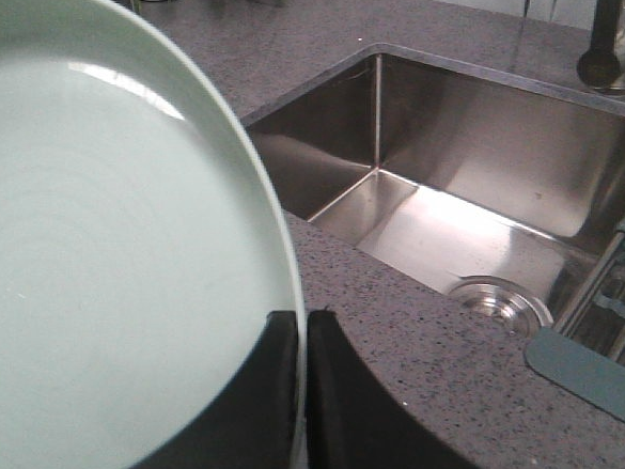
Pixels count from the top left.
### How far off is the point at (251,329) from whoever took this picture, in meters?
0.133 meters

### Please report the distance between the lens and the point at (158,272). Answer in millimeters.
141 millimeters

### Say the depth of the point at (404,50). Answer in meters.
0.692 meters

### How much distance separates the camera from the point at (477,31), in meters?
0.714 meters

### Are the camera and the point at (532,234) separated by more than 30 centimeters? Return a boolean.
true

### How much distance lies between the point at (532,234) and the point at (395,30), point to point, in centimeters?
33.6 centimeters

